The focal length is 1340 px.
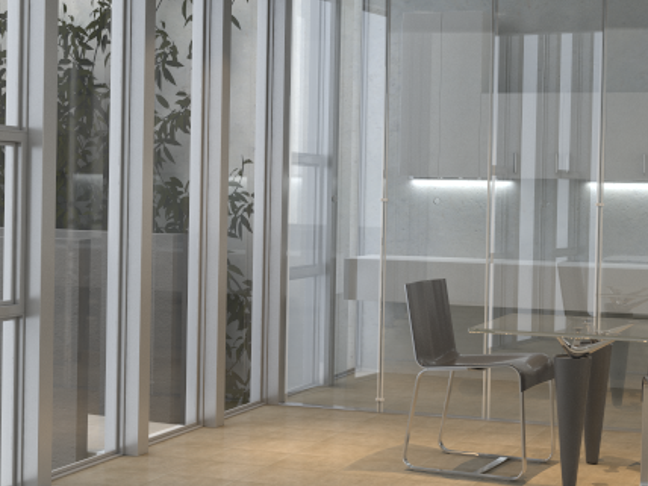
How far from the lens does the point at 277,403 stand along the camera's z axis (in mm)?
8590

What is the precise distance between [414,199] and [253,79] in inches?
49.1

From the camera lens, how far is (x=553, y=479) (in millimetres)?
6483

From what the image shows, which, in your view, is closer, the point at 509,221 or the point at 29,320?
the point at 29,320

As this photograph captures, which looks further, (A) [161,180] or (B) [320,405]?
(B) [320,405]

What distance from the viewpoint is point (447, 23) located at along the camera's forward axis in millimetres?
8138

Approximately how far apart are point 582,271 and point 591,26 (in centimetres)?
144

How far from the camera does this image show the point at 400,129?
324 inches

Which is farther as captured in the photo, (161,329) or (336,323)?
(336,323)

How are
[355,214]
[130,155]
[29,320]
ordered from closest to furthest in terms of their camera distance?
[29,320] → [130,155] → [355,214]

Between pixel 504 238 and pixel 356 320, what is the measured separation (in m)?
1.07

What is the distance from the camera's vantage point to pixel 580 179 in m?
7.86

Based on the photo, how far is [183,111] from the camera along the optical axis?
7.49 metres

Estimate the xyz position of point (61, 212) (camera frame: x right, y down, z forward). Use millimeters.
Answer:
(-1234, -143, 6353)

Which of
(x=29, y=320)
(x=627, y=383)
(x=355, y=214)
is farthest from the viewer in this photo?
(x=355, y=214)

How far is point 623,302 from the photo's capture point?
7.79 meters

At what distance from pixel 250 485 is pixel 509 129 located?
2.92 metres

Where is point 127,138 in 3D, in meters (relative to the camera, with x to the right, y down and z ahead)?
(-0.99, -0.53, 6.85)

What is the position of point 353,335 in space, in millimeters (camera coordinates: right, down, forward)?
(186, 577, 8400)

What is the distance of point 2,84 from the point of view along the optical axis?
5.87m

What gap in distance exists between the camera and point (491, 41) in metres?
8.07

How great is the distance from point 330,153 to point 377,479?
2.63 metres

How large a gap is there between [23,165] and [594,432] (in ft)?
10.2
